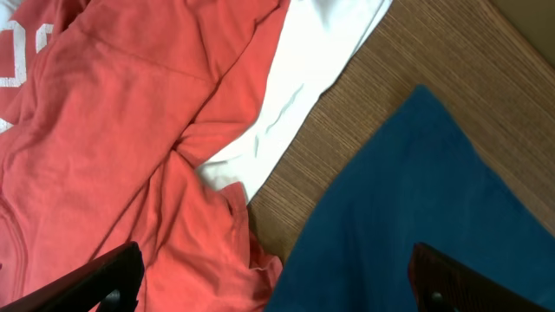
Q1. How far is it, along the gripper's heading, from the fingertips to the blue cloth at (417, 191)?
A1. around 15.3cm

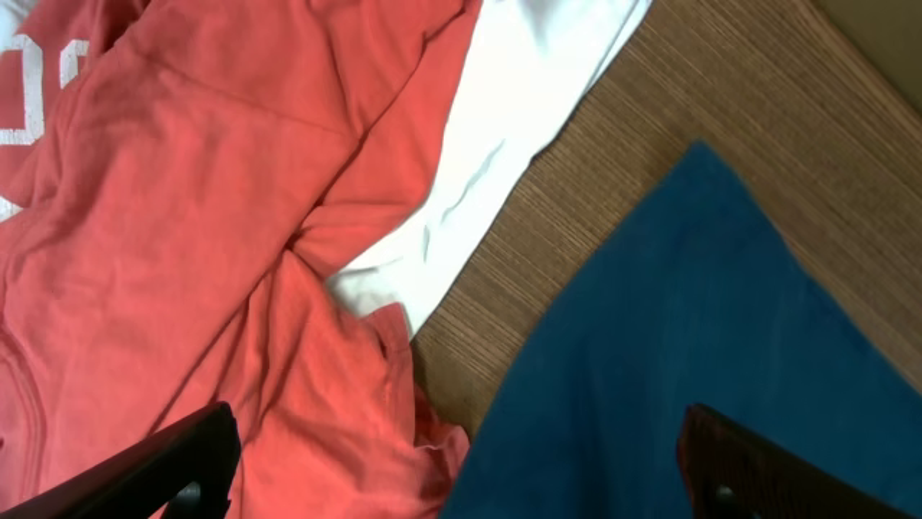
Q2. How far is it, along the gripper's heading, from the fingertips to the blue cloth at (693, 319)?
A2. around 15.3cm

